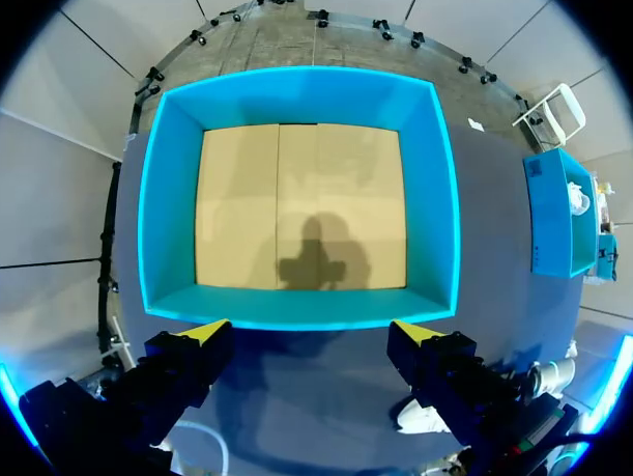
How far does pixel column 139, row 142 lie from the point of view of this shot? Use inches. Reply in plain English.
Measured from the camera, pixel column 139, row 142 is 13.2 in away.
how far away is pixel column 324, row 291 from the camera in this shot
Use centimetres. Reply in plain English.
Pixel column 324, row 291 sits 32.9 cm from the camera.
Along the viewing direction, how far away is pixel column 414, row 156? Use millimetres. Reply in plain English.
From where the picture was taken, pixel column 414, row 156 is about 296 mm away.
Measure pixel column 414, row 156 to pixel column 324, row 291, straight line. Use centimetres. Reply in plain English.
The distance of pixel column 414, row 156 from pixel column 324, row 291 is about 25.2 cm.
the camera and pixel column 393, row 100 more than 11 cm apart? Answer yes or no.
Yes.
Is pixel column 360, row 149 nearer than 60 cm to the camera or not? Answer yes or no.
Yes.
